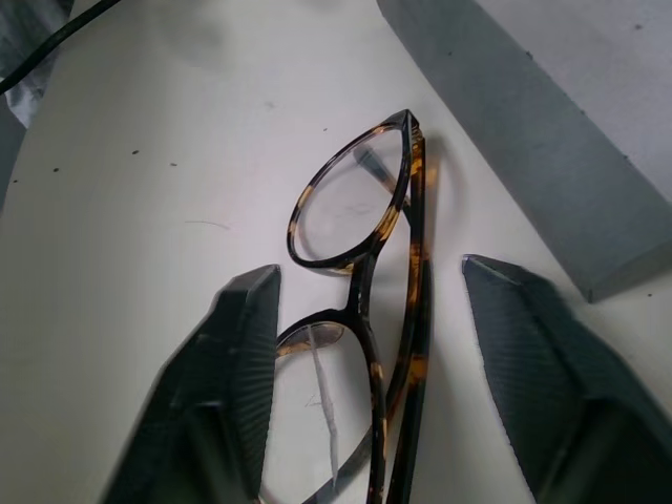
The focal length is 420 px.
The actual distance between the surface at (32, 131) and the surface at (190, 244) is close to 13.7 cm.
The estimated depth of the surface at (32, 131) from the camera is 22.6 cm.
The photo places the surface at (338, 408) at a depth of 12.2 cm.
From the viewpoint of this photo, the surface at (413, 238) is 13.5 cm away.
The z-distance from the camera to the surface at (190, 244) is 16.6 cm.
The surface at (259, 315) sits 8.1 cm from the camera.
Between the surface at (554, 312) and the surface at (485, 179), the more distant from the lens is the surface at (485, 179).
